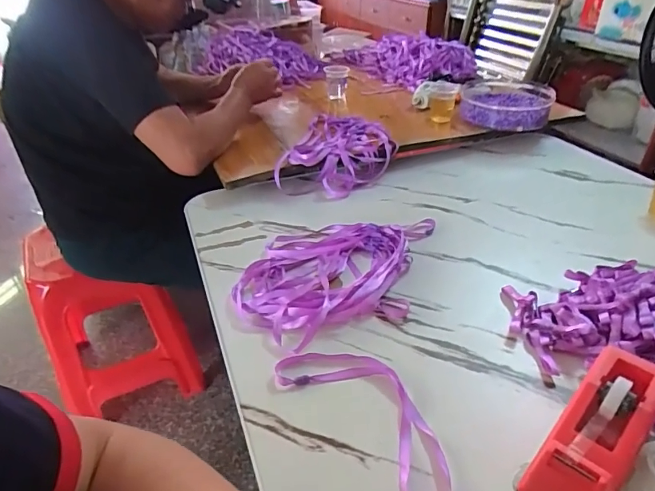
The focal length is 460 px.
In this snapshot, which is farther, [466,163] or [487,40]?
[487,40]

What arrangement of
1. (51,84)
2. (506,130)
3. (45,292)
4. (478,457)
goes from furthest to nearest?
(45,292)
(506,130)
(51,84)
(478,457)

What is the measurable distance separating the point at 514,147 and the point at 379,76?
0.596 meters

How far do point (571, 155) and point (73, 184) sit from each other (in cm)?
102.4

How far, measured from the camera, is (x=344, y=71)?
1223mm

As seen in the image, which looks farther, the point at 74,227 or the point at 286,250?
the point at 74,227

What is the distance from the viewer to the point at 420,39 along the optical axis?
1381 millimetres

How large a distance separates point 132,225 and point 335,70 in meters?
0.634

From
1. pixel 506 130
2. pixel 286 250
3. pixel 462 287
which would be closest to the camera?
pixel 462 287

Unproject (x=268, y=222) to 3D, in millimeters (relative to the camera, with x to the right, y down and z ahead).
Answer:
(-94, -36, 773)

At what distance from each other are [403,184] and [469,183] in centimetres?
12.2

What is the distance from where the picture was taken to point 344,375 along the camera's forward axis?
0.467 meters

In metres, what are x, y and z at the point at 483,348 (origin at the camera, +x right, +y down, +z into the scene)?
(0.174, 0.115, 0.488)

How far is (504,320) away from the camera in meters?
0.520

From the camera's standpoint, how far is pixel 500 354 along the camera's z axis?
0.482m

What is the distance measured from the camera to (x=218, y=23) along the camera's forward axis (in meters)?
1.756

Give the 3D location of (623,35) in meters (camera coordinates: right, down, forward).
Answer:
(1.139, -0.802, 1.757)

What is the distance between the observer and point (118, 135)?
90.5 centimetres

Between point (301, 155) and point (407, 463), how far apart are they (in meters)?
0.601

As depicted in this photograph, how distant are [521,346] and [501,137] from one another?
65.1cm

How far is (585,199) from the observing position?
2.531 ft

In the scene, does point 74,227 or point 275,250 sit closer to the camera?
point 275,250

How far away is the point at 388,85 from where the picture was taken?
4.593ft
